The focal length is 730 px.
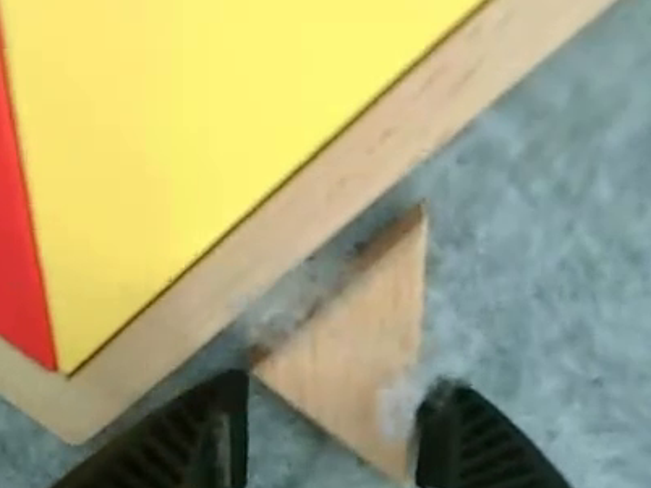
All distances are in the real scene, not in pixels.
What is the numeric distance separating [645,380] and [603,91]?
1.90 inches

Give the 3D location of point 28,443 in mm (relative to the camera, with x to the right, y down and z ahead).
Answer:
(-51, 34, 124)

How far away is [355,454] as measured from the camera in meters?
0.12

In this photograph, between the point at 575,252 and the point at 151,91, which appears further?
the point at 575,252

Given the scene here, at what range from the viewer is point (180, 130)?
0.09 meters

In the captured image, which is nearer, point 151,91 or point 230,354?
point 151,91

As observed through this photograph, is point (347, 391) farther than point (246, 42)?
Yes

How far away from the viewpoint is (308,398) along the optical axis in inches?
4.44

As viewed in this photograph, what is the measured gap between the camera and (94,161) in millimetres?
91

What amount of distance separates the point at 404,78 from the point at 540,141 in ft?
0.08

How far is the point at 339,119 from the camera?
89mm

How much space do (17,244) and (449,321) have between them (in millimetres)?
64

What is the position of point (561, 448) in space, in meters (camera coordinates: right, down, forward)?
(0.040, 0.034, 0.124)

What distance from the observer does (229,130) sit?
3.52 inches

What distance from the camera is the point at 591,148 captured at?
3.99 inches

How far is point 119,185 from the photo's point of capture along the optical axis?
93 mm

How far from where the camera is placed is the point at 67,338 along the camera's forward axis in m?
0.10

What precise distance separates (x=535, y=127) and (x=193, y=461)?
6.5 centimetres

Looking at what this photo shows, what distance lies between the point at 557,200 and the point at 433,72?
30mm

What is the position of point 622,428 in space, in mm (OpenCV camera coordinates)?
(49, 30, 123)

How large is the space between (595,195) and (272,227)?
0.05 m
